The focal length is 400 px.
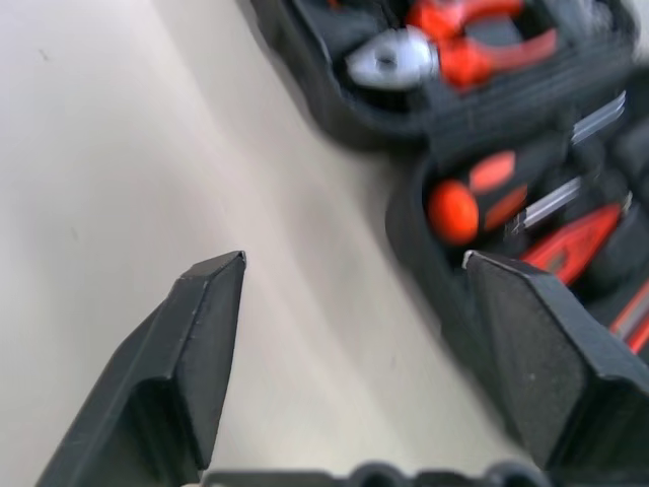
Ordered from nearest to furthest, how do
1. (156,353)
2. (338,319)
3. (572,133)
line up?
(156,353) → (338,319) → (572,133)

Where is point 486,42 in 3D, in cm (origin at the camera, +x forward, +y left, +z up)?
(17.8, -7.2, 9.1)

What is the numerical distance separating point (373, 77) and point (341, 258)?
71mm

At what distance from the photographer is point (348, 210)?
0.546 feet

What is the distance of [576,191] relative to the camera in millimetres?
185

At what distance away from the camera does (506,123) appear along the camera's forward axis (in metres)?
0.170

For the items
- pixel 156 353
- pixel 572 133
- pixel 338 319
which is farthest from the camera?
pixel 572 133

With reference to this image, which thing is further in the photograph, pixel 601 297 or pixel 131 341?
pixel 601 297

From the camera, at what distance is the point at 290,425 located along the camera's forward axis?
0.434 feet

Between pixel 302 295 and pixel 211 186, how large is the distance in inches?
2.11

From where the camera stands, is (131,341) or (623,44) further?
(623,44)

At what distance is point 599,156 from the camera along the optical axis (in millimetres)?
193

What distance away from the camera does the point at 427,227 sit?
153 millimetres

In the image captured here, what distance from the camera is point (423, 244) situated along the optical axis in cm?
14.9

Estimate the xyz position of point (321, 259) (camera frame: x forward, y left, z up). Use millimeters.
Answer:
(155, 1, -5)

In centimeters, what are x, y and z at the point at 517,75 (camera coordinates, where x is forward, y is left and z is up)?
(17.8, -8.6, 7.6)

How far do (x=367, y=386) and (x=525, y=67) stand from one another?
15.6cm

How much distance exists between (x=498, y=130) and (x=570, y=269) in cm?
6.7

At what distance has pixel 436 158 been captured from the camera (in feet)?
0.514

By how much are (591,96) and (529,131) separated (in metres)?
0.044

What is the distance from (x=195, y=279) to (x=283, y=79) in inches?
5.03

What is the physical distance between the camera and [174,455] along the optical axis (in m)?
0.065
